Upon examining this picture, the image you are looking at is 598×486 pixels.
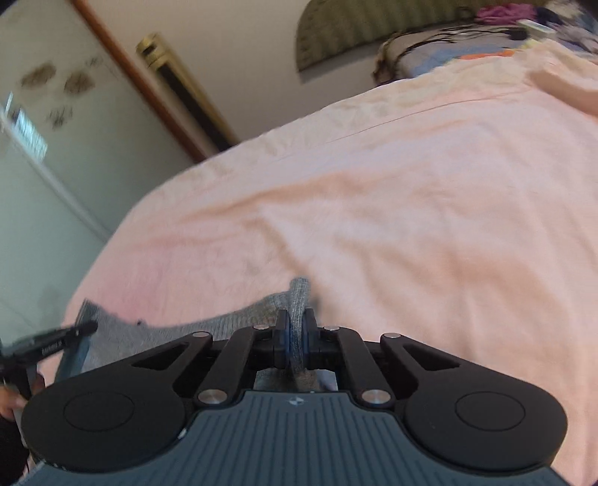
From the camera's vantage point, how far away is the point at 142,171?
45.23 inches

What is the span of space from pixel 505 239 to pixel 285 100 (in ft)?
4.214

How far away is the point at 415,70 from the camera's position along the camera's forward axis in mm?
552

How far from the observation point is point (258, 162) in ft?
1.414

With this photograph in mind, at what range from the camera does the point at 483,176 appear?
187mm

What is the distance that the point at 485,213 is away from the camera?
0.166 m

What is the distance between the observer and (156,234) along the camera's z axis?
0.466 metres

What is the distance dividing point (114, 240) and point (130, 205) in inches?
20.47

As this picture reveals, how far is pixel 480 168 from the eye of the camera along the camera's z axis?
194 millimetres

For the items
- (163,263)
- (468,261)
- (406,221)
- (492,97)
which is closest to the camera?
(468,261)

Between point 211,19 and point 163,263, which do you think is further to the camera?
point 211,19

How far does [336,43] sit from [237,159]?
862 millimetres

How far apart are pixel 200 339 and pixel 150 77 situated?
1.607 meters

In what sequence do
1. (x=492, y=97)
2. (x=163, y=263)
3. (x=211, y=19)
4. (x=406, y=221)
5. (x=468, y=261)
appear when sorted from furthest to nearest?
(x=211, y=19), (x=163, y=263), (x=492, y=97), (x=406, y=221), (x=468, y=261)

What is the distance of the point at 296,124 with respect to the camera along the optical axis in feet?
1.566

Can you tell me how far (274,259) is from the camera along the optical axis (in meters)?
0.252

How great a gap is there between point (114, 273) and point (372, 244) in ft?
1.656

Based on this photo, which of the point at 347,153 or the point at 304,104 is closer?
the point at 347,153

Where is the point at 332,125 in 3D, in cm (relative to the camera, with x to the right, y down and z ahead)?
(5.2, -19.4, 39.6)

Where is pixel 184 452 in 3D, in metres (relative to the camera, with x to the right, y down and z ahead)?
(-0.021, 0.037, 0.039)

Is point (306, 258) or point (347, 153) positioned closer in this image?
point (306, 258)

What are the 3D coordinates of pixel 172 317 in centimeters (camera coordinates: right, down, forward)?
(-13.7, 7.2, 27.6)
